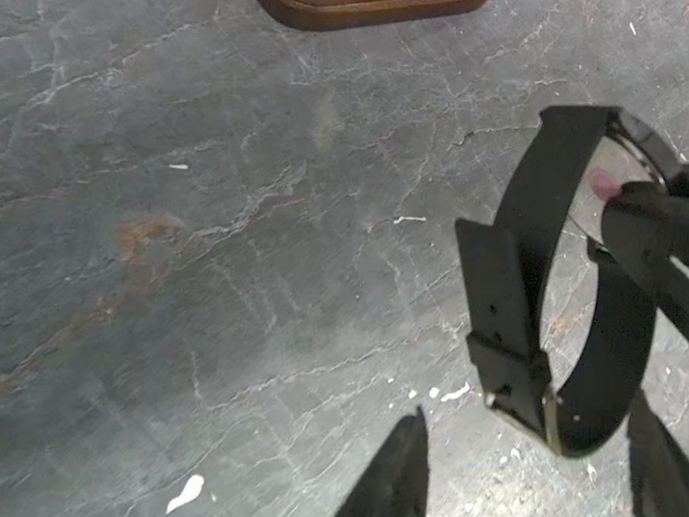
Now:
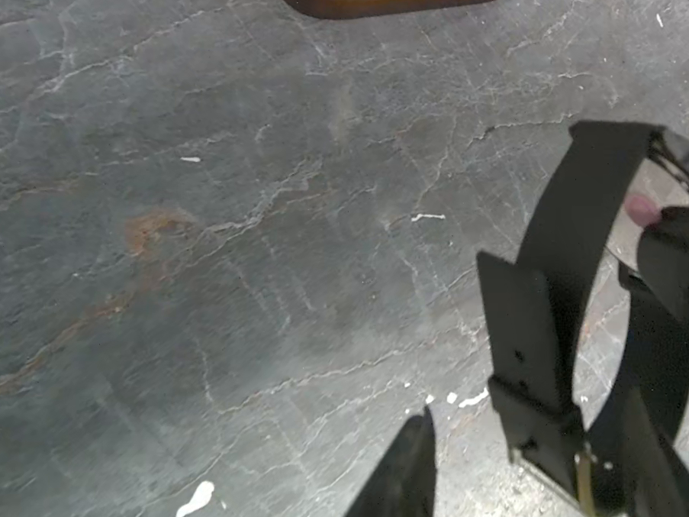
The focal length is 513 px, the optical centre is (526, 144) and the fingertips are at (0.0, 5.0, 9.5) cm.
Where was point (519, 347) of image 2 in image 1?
[492, 301]
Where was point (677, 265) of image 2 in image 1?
[634, 231]
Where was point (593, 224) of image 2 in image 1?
[558, 190]
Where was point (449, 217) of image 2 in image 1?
[429, 219]
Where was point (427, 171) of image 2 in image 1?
[408, 175]
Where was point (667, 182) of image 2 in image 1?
[626, 159]
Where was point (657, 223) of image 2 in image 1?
[617, 196]
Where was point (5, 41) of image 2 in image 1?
out of view
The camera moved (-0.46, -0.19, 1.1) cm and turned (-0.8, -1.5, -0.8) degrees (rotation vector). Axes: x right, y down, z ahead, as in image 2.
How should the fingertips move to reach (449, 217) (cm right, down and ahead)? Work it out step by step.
Match in image 1: (429, 219)
Lens distortion: small
Without the rotation = (429, 219) rotated by (0.8, 1.5, 0.8) degrees = (442, 210)
Disparity in x = 442 − 449 = -7 px, too small to triangulate
Depth ≈ 23.0 cm
Right of the camera ≈ -3.5 cm
Down from the camera ≈ 3.1 cm
Offset = (right, down, depth) − fingertips = (-3.5, 3.1, 23.0) − (0.0, 5.0, 9.5) = (-3.5, -1.9, 13.5) cm
Would closing now pinch that exact spot? no
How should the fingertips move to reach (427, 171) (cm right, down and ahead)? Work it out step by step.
Match in image 1: (408, 175)
Lens distortion: small
Without the rotation = (408, 175) rotated by (0.8, 1.5, 0.8) degrees = (422, 166)
Disparity in x = 422 − 427 = -5 px, too small to triangulate
Depth ≈ 23.1 cm
Right of the camera = (x − centre x) × depth / focal length = (427 − 526) × 23.1 / 513 = -4.5 cm
Down from the camera = (y − centre y) × depth / focal length = (171 − 144) × 23.1 / 513 = 1.2 cm
Offset = (right, down, depth) − fingertips = (-4.5, 1.2, 23.1) − (0.0, 5.0, 9.5) = (-4.5, -3.8, 13.6) cm
Would closing now pinch that exact spot? no
